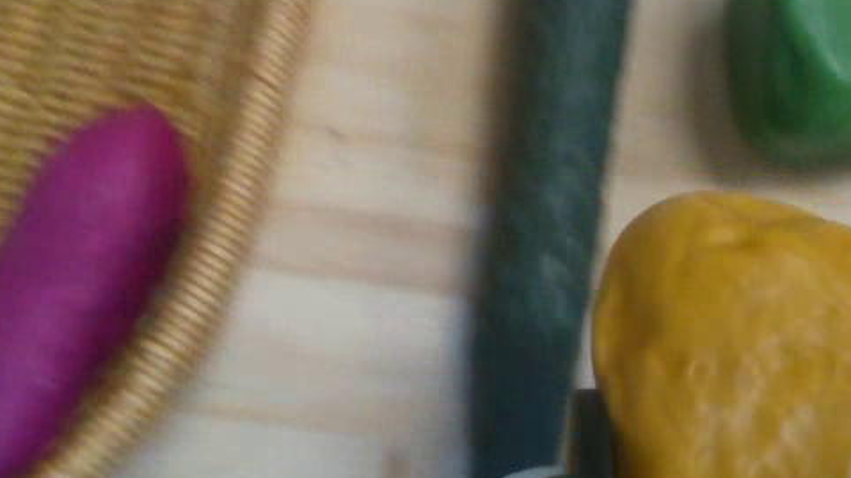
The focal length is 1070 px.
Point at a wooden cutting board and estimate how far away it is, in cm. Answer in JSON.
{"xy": [317, 422], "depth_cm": 33.0}
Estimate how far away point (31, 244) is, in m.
0.294
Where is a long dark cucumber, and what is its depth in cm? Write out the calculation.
Location: (530, 304)
Edge pixels: (506, 163), (603, 175)
Size in the image = √((603 − 506)² + (175 − 163)²) = 98 px
Physical size ≈ 3.0 cm
Depth = focal length × physical size / size in the image = 1070 × 3.0 / 98 = 32.8 cm
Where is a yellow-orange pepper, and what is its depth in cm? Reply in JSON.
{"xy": [748, 372], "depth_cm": 15.8}
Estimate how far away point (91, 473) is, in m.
0.272
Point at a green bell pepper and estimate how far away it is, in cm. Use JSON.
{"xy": [850, 4], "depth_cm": 29.9}
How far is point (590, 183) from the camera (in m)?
0.322
